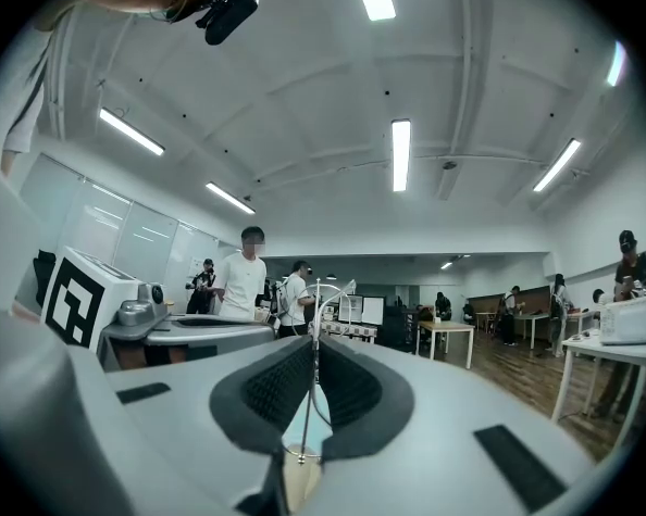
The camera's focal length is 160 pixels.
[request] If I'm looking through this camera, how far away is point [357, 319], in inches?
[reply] approximately 99.0 inches
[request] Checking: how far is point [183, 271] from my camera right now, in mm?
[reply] approximately 2864 millimeters
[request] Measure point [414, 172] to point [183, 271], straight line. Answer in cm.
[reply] approximately 512.0 centimeters
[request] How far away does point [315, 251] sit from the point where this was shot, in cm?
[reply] approximately 382.4 centimeters
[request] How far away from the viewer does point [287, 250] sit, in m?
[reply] approximately 4.116 meters
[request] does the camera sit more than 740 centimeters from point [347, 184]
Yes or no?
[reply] no
